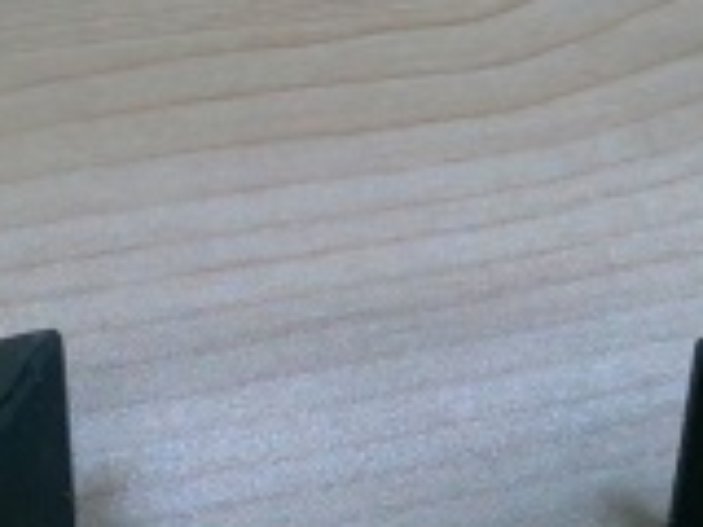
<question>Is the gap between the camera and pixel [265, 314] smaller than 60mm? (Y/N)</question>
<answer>N</answer>
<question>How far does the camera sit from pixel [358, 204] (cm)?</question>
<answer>Roughly 13.3cm.</answer>
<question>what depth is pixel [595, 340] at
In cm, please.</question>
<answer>The camera is 12.4cm from pixel [595, 340].</answer>
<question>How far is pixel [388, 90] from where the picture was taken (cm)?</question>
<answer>About 14.5cm.</answer>
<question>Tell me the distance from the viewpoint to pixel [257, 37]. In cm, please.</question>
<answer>Its depth is about 14.9cm.</answer>
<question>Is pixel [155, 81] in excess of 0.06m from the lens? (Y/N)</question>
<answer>Y</answer>
